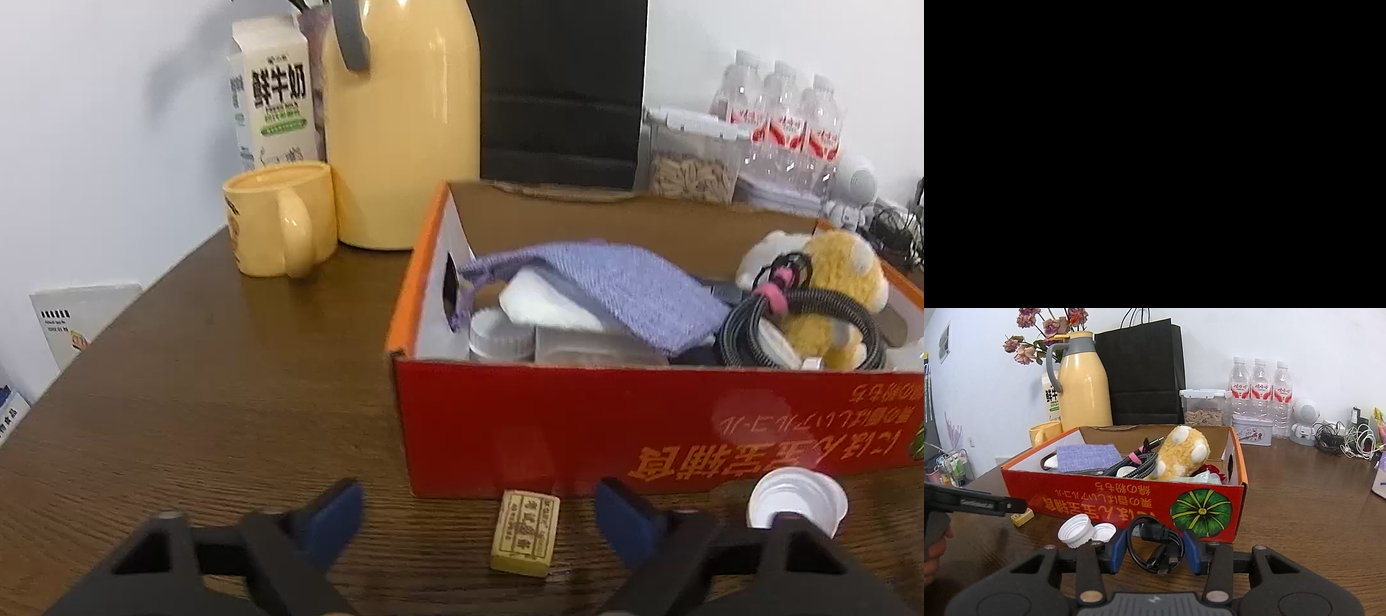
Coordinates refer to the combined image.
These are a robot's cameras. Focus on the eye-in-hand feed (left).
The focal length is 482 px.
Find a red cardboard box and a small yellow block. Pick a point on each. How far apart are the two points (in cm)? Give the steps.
Red cardboard box: pixel (675, 433), depth ≈ 16.3 cm
Small yellow block: pixel (525, 531), depth ≈ 16.5 cm
Gap across the image ≈ 6.5 cm
Depth gap = 16.5 - 16.3 = 0.2 cm
Straight-line distance = √(gap across the image² + depth gap²) = √(6.5² + 0.2²) = 6.5 cm
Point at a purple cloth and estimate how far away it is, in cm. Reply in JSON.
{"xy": [618, 284], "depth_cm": 21.7}
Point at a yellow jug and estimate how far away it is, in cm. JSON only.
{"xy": [405, 98], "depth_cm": 32.9}
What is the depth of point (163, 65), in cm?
50.0
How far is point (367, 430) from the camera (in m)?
0.224
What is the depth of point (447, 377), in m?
0.149
